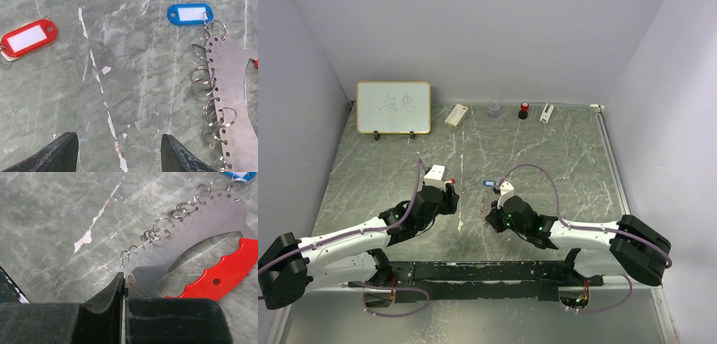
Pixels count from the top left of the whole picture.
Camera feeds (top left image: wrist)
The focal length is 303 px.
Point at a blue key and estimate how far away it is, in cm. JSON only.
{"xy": [190, 13], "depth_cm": 29.9}
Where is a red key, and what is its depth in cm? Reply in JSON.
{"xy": [28, 38], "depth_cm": 25.4}
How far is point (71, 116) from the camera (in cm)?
25.4
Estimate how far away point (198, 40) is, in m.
0.30
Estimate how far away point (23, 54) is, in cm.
25.3
